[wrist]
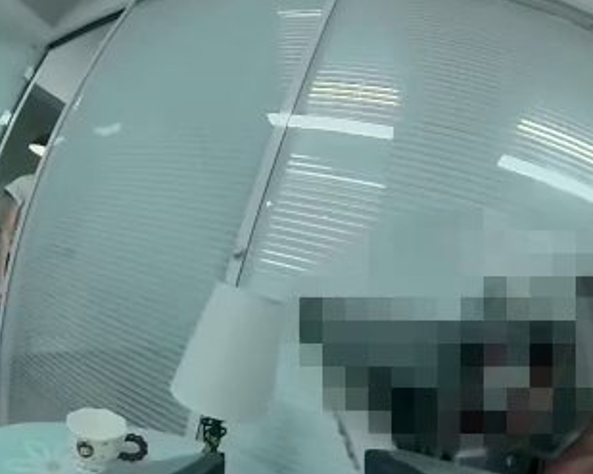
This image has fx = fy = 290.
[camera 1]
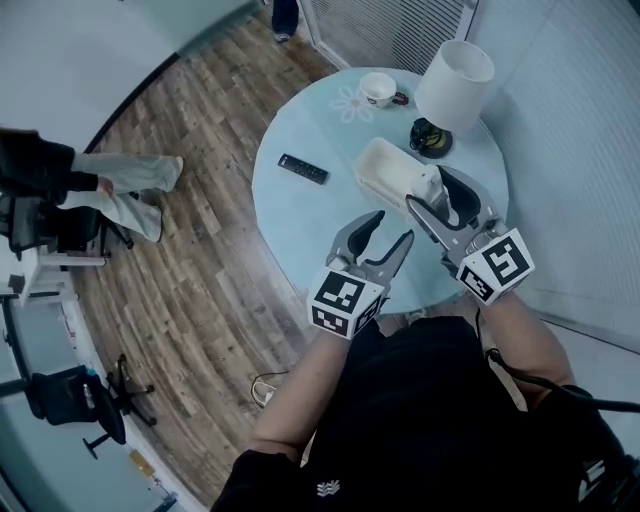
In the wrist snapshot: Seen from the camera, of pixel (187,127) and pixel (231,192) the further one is pixel (187,127).
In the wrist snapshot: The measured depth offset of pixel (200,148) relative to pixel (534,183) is 0.246 m.
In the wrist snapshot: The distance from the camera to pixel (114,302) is 0.762 m.
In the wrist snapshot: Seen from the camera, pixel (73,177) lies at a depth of 0.981 m.
